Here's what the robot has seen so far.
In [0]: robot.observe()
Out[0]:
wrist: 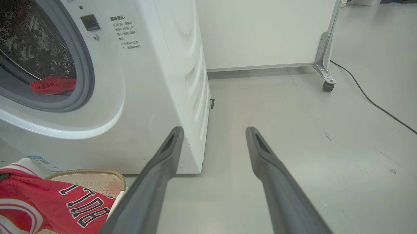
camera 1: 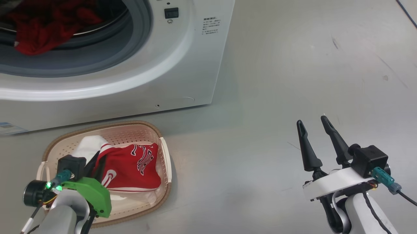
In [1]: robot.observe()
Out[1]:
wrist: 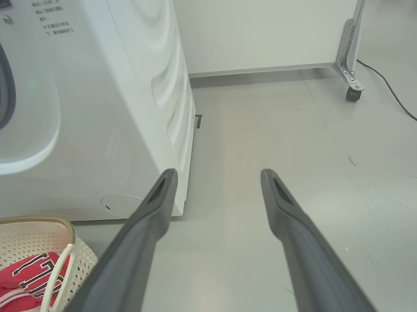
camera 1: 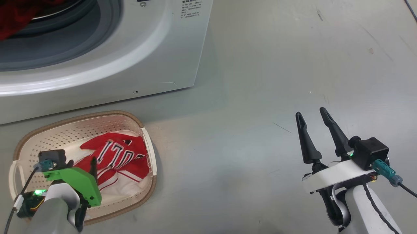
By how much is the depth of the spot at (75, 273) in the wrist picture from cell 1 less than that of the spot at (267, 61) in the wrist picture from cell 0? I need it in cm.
49
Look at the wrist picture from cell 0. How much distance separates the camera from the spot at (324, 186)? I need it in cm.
45
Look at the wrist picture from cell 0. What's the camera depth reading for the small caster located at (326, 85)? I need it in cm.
72
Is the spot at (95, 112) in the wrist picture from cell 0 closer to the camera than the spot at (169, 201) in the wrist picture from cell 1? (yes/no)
no
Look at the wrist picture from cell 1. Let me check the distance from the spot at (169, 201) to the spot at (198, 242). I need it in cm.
41
